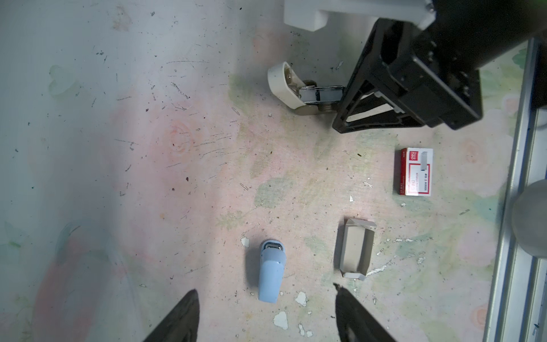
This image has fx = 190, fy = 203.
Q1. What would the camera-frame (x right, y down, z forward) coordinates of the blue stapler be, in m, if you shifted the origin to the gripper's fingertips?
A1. (0.006, 0.034, 0.108)

